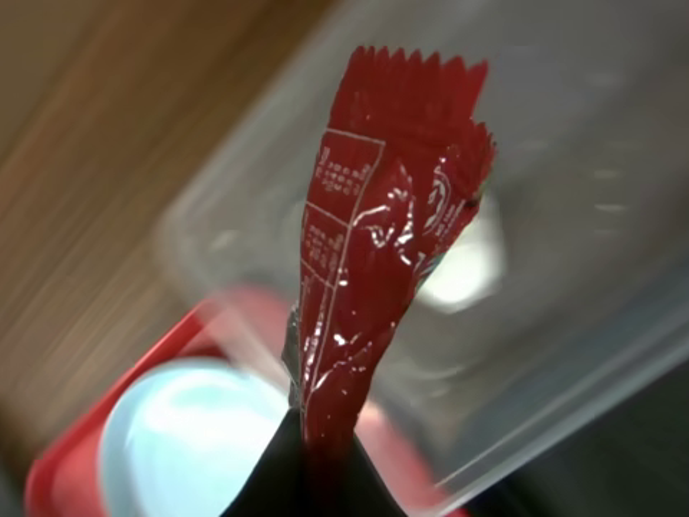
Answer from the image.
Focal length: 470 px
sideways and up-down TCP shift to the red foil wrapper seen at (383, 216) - Right: 1 cm, up: 4 cm.
